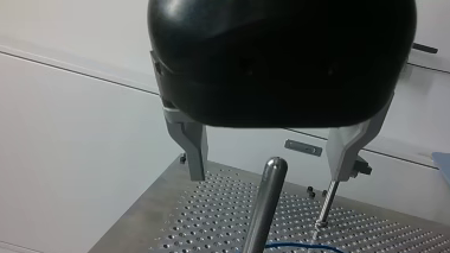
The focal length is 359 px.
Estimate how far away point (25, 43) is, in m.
1.14
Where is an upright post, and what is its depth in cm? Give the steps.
Location: (262, 226)
Edges: (251, 217), (271, 223)
Size in the image = √((271 - 251)² + (223 - 217)²) = 21 px
Physical size ≈ 1.1 cm
Depth = focal length × physical size / size in the image = 359 × 1.1 / 21 = 18.8 cm
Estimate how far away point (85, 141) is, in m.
1.14
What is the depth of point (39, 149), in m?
1.16
